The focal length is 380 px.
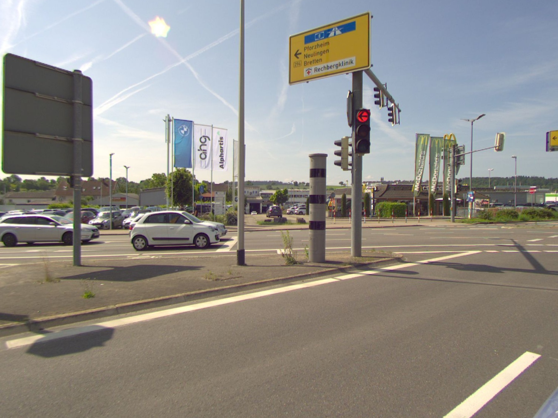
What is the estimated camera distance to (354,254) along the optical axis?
10.1m

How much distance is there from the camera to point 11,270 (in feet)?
32.2

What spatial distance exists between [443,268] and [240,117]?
584 centimetres

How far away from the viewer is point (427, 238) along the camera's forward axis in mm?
16512

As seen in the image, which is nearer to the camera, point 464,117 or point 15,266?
point 15,266

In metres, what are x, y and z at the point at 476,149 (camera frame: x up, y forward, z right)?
(4.36, 28.98, 15.11)

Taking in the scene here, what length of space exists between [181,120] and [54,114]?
18.9 m

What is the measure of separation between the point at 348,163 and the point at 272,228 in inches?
620

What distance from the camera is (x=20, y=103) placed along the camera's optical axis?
9054 mm

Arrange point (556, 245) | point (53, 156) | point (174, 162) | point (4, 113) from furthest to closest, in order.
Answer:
point (174, 162), point (556, 245), point (53, 156), point (4, 113)

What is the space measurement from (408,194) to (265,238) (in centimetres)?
3904

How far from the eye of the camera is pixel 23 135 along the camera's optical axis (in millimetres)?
9143

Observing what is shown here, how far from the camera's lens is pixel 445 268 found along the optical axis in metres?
8.67

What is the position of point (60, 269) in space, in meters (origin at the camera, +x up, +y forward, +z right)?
(-1.49, 9.57, -5.63)

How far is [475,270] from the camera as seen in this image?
331 inches

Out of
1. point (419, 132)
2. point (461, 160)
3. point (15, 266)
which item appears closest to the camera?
point (15, 266)

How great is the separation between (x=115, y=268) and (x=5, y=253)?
872cm

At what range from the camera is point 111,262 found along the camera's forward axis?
1086 centimetres

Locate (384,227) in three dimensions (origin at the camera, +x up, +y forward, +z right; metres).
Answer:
(-1.22, 25.76, 7.20)

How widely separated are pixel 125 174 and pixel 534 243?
134 ft

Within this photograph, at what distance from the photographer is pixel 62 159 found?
9986mm

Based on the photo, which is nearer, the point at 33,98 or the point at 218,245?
the point at 33,98
